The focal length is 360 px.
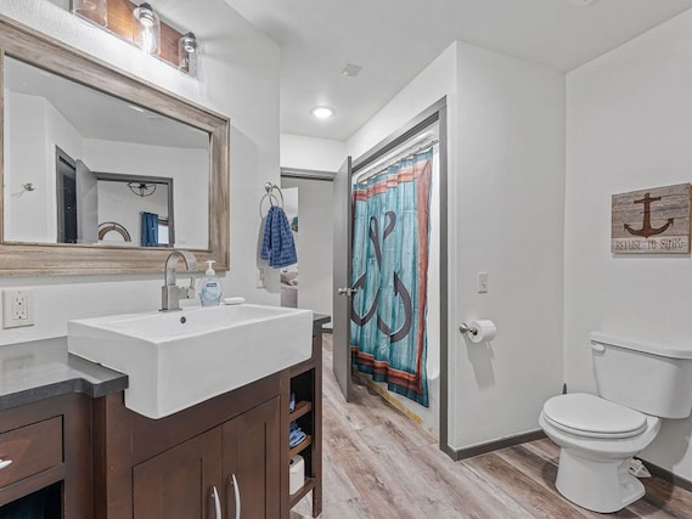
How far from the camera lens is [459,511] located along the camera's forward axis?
1.62m

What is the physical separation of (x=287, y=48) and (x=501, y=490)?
260cm

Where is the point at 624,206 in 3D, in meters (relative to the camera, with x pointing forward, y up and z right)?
(2.05, 0.30, 1.55)

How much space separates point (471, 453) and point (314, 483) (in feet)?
3.18

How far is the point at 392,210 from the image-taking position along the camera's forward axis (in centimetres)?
284

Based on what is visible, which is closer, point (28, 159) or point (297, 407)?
point (28, 159)

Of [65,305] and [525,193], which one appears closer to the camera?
[65,305]

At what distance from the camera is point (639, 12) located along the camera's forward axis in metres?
1.81

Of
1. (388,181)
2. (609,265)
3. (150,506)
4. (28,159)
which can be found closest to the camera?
(150,506)

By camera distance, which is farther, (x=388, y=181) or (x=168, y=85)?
(x=388, y=181)

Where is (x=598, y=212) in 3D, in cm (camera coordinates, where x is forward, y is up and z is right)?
(219, 28, 151)

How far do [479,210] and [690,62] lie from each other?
3.82ft

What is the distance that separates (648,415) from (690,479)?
1.18ft

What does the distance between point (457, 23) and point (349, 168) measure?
1193 millimetres

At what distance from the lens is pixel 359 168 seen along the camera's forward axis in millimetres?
3241

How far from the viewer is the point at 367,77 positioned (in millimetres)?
2395

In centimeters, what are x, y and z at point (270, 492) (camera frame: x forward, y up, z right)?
(118, -78, -26)

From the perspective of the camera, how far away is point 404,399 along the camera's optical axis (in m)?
2.66

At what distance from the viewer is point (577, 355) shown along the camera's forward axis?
2308 mm

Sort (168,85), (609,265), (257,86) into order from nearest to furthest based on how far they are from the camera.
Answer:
1. (168,85)
2. (257,86)
3. (609,265)

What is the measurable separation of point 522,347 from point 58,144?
8.11 ft

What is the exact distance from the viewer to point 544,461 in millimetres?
2038

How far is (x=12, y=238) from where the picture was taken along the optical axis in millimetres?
975
